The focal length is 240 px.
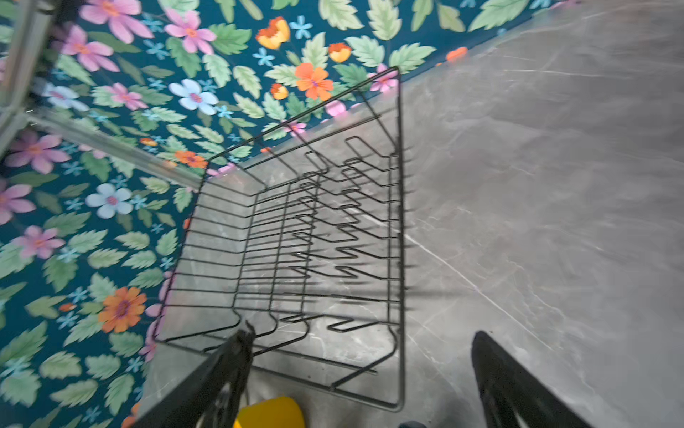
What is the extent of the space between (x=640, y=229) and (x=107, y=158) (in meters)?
1.064

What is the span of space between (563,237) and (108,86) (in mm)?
826

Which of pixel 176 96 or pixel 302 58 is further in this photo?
pixel 176 96

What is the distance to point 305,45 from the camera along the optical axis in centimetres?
41.5

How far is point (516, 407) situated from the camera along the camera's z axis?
0.064m

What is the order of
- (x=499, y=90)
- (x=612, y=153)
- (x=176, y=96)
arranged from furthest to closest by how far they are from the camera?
(x=176, y=96) → (x=499, y=90) → (x=612, y=153)

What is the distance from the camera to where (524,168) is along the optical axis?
287 millimetres

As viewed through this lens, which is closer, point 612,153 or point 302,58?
point 612,153

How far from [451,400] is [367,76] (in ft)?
1.578

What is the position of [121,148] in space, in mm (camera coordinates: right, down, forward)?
(-667, -153, 672)

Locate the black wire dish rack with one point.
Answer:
[296,241]

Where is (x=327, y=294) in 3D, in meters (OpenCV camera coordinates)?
(-0.047, 0.129, 0.378)

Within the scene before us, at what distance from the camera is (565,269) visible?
0.238 meters

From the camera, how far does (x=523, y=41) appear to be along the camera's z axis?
0.342m

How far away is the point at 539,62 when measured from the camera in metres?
0.319

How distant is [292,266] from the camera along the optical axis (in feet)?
1.435

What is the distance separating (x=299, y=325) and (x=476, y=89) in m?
0.438

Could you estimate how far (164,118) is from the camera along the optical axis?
1.904 feet
